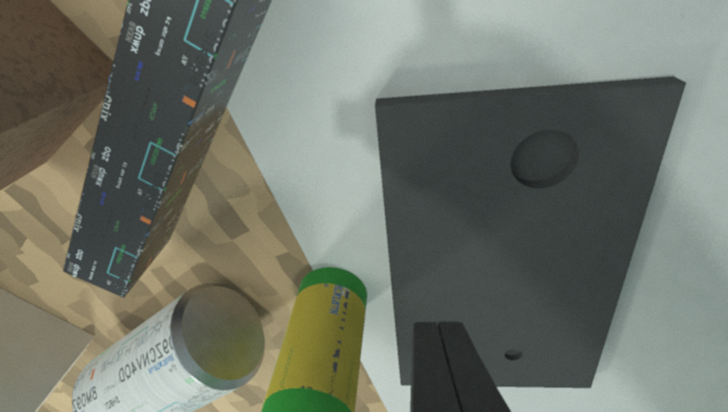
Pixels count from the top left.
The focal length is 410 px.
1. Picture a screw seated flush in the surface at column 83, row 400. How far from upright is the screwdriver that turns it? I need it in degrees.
46
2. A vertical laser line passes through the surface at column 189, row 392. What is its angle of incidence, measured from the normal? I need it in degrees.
6
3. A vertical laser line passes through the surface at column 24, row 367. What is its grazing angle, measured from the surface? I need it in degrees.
0
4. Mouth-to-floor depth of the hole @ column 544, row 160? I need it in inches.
0.3
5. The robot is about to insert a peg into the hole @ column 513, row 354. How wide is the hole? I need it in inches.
0.5
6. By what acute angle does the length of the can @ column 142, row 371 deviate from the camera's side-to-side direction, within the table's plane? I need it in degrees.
40
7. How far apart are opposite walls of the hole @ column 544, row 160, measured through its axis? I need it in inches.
1.2
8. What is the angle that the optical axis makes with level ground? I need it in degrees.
57
